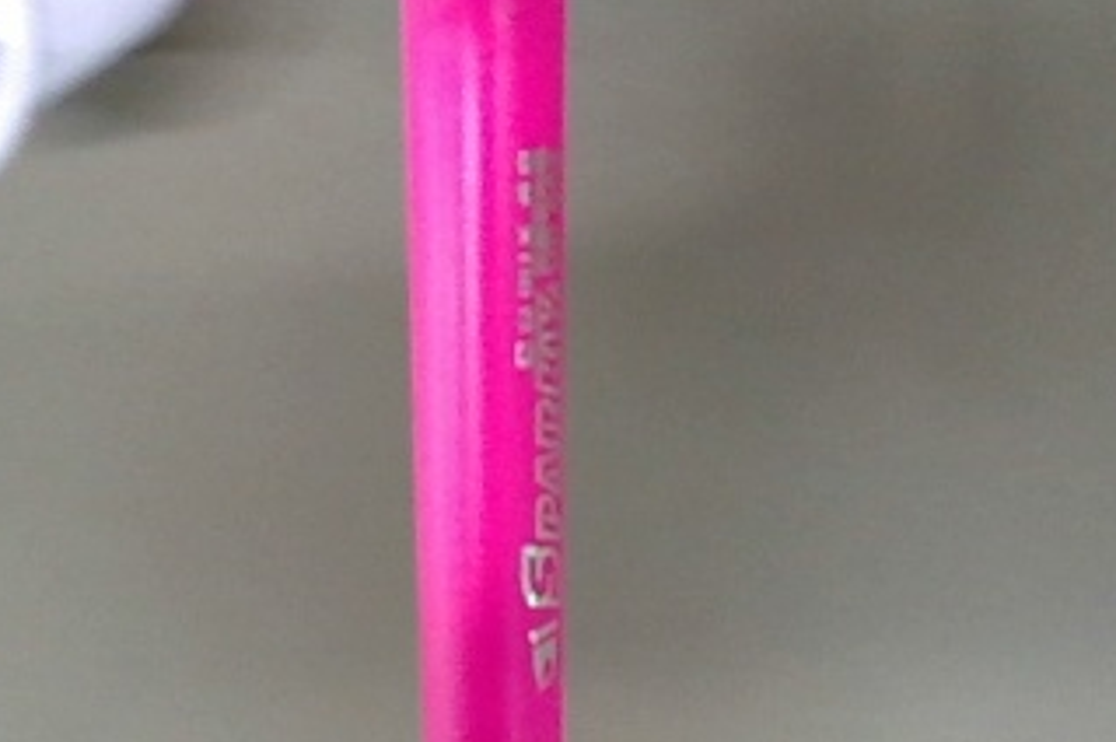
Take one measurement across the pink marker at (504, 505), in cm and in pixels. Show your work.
Physical span ≈ 1.5 cm
Edges: (414, 505), (564, 505)
Span in pixels = 564 - 414 = 150 px
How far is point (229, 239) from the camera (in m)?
0.37
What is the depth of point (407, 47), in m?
0.12
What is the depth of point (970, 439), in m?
0.38
